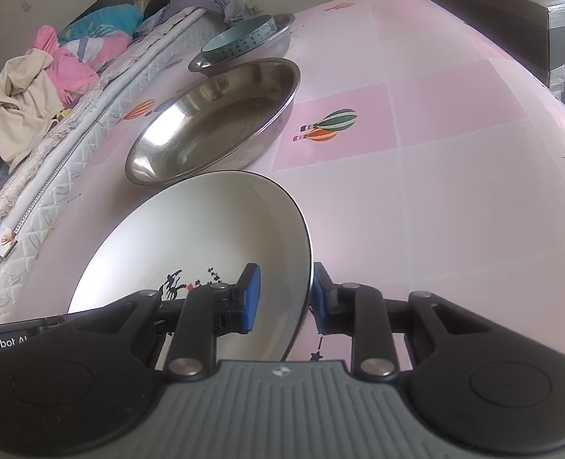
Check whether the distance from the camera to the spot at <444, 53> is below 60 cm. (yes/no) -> Yes
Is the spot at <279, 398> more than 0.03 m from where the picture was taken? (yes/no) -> Yes
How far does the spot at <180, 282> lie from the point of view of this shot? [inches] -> Approx. 7.7 in
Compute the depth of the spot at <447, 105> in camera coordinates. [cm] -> Approx. 21.8 cm
